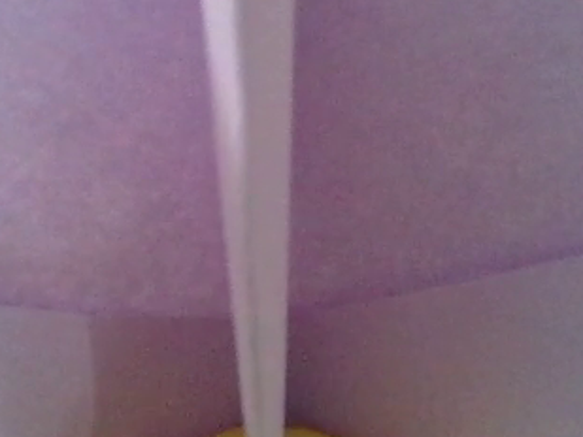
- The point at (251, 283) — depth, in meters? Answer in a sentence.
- The point at (251, 283) is at a depth of 0.079 meters.
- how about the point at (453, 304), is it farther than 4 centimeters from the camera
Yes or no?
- Yes.
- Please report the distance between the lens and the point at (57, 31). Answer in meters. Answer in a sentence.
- The range from the camera to the point at (57, 31) is 0.077 meters.
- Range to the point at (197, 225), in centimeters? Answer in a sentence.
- From where the picture was taken, the point at (197, 225) is about 7.7 centimeters away.
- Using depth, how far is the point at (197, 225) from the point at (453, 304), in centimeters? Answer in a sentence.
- From the point at (197, 225) to the point at (453, 304) it is 3.2 centimeters.
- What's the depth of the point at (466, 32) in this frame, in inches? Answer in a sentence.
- The estimated depth of the point at (466, 32) from the camera is 3.3 inches.
